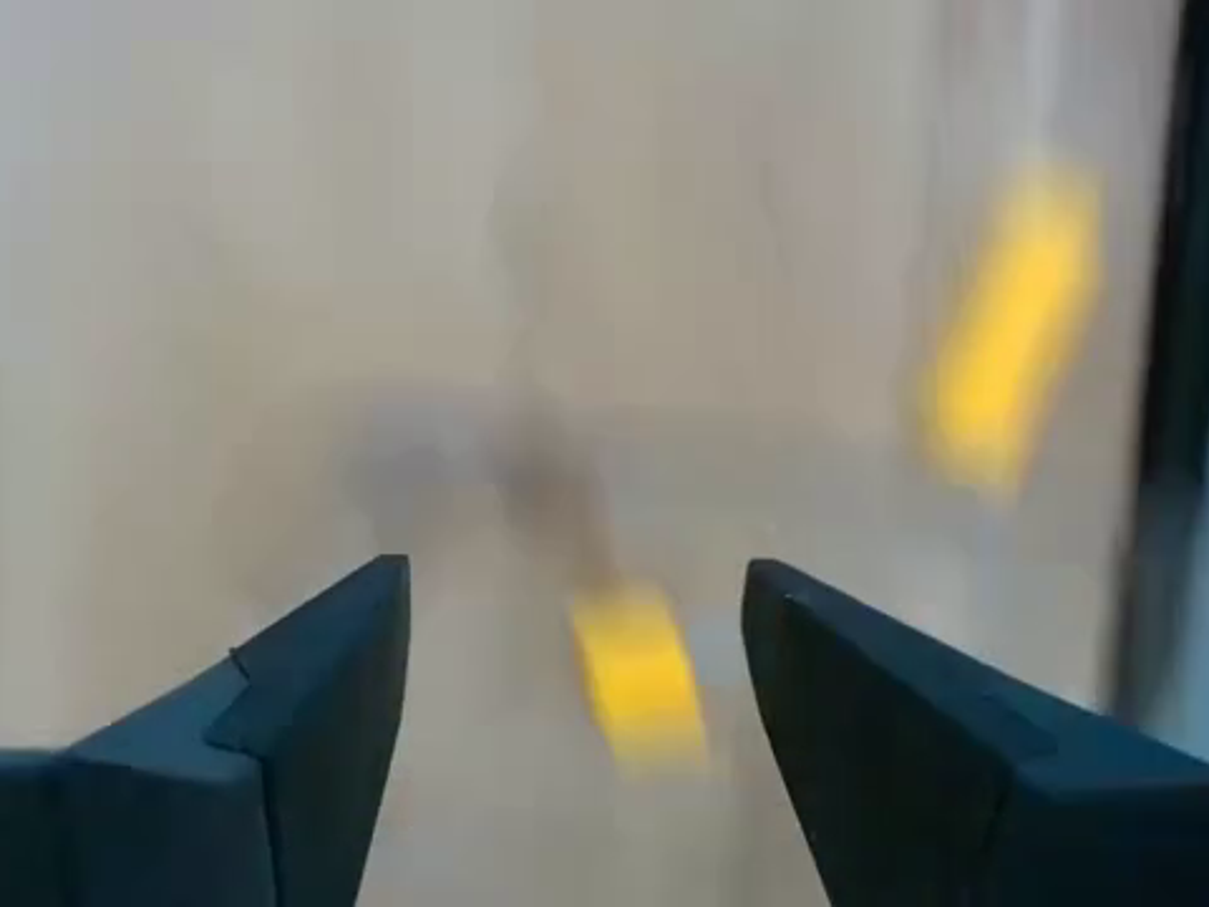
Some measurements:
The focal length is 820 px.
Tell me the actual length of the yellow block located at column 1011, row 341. Around 11.8 centimeters long.
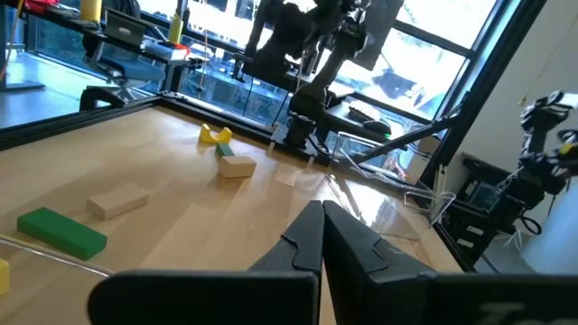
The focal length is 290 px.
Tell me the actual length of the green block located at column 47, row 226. Around 8.1 centimeters long.
